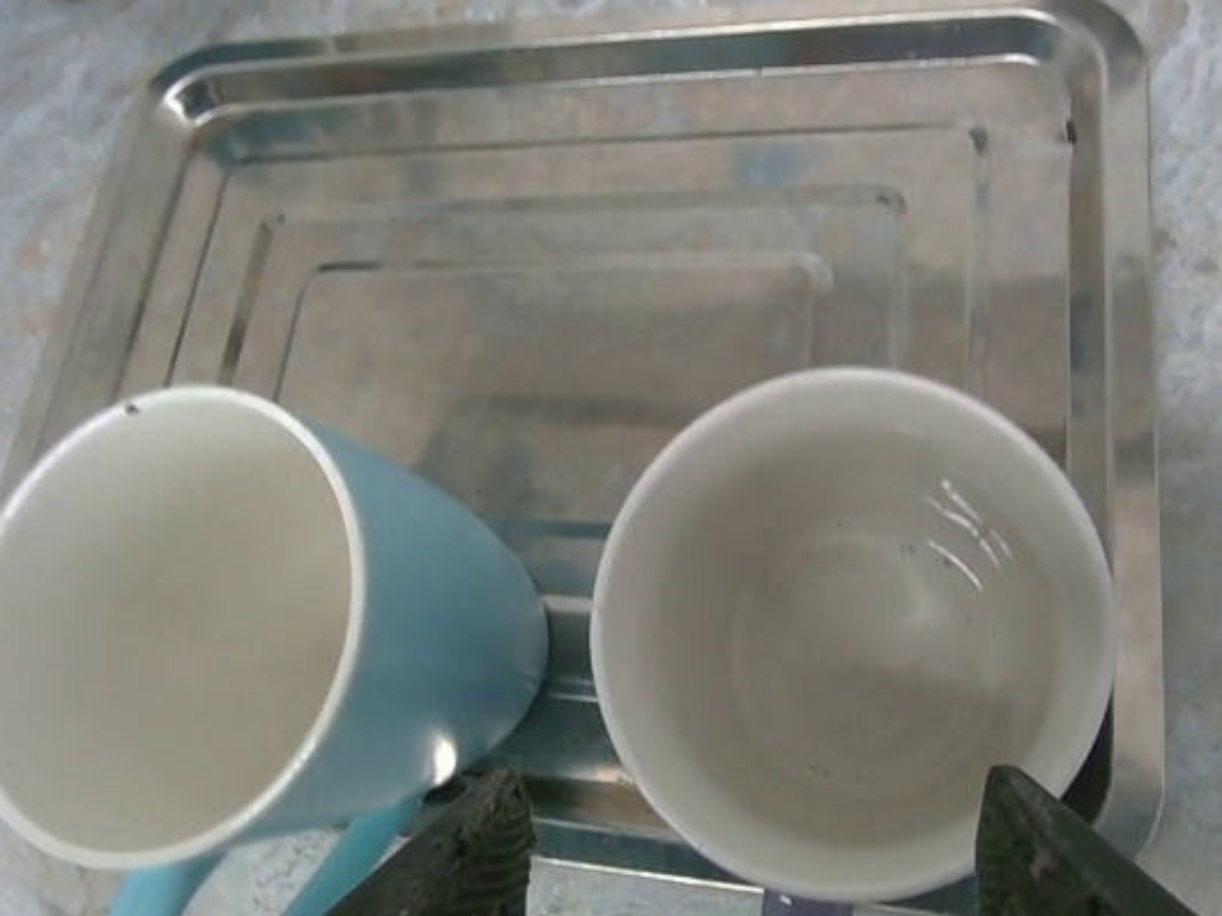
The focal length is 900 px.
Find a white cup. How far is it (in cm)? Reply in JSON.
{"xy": [857, 606], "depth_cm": 23.4}
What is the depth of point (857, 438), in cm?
18.7
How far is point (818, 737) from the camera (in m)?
0.227
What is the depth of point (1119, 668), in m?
0.215
